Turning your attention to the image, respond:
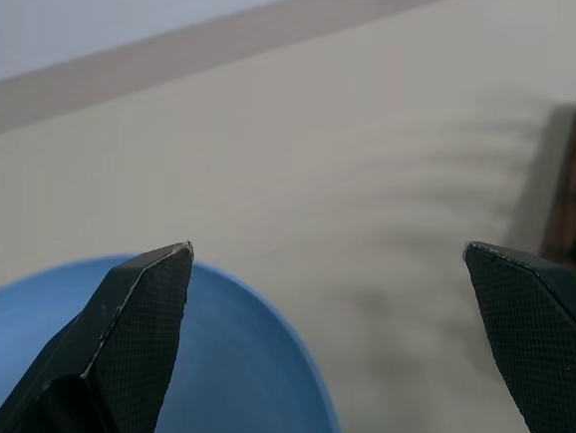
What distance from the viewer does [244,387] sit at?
13.3cm

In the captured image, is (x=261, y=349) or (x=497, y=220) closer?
(x=261, y=349)

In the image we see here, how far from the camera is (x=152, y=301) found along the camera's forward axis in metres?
0.076

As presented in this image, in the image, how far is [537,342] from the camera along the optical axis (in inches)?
2.77

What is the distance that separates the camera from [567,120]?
0.233 m

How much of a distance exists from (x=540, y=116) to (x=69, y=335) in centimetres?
27.4

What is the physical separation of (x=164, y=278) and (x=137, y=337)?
16mm

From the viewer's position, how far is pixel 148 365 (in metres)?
0.072

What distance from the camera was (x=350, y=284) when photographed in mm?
161

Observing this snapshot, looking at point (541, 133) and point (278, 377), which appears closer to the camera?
point (278, 377)

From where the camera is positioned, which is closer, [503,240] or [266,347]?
[266,347]

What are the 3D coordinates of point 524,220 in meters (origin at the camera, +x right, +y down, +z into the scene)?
(0.109, 0.002, 0.178)

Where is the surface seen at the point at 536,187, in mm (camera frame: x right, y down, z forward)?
(125, -15, 195)

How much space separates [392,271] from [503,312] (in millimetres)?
82

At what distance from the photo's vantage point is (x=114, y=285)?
7.0 cm

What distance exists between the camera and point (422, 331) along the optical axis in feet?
0.421
